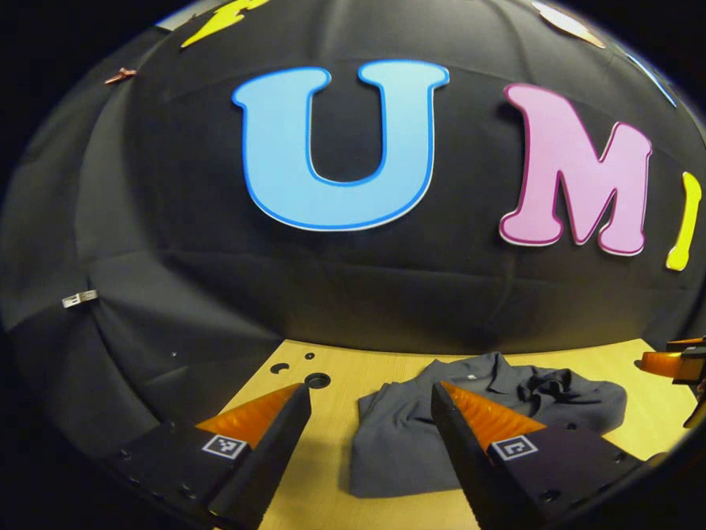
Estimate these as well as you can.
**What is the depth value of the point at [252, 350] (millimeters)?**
The point at [252, 350] appears at a camera distance of 600 millimetres.

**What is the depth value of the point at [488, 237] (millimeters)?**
The point at [488, 237] appears at a camera distance of 350 millimetres.

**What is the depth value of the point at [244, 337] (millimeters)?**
The point at [244, 337] appears at a camera distance of 590 millimetres.

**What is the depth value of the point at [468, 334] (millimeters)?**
The point at [468, 334] appears at a camera distance of 459 millimetres.

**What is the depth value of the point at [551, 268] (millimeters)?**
The point at [551, 268] appears at a camera distance of 344 millimetres.

